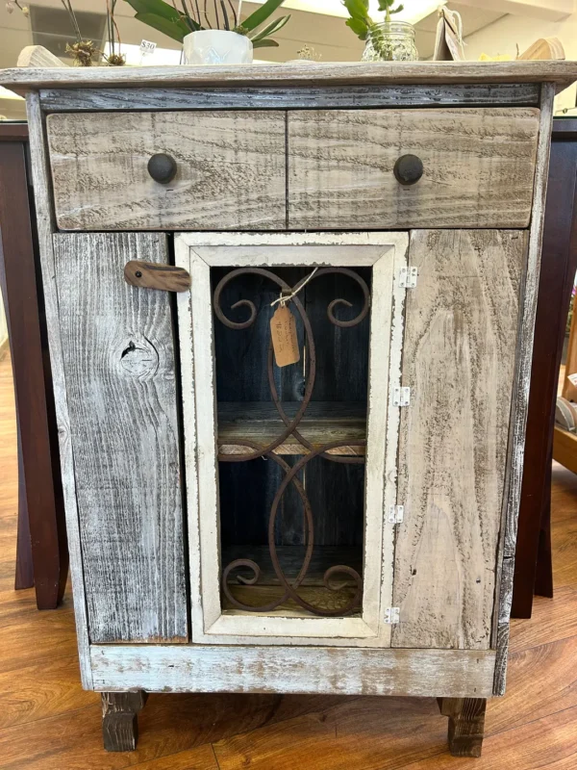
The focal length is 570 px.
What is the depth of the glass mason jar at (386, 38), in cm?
95.0
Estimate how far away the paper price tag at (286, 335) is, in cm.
91.1
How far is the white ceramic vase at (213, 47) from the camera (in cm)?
89.4
